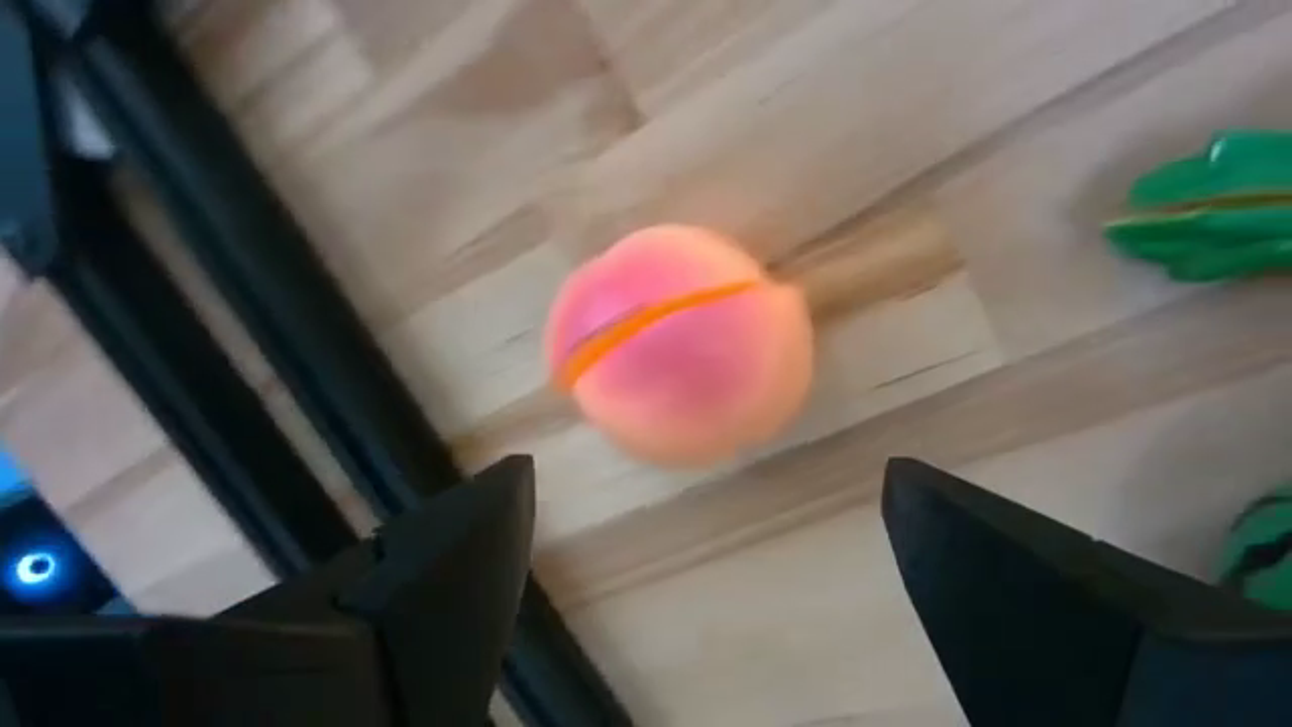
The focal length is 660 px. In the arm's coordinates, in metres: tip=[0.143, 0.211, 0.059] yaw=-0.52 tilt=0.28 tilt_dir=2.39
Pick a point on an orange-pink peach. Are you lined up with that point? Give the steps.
Orange-pink peach: pixel (679, 332)
Where the gripper would land: (732, 433)
Gap right in the picture: about -0.011 m
Gap up in the picture: about 0.020 m
Picture right, in the arm's axes = (cos(yaw), sin(yaw)) = (cos(-0.52), sin(-0.52)) = (0.868, -0.497)
Picture up, in the arm's axes = (-sin(yaw), cos(yaw)) = (0.497, 0.868)
Move = gap right * picture right + gap up * picture up = -0.011 * (0.868, -0.497) + 0.020 * (0.497, 0.868) = (0.000, 0.023) m
Goal = tip + move = (0.143, 0.211) + (0.000, 0.023) = (0.143, 0.234) m
Length of the move = sqrt(0.000^2 + 0.023^2) = 0.023 m
Lined up (within 0.02 m)? 0.023 >= 0.02, so no
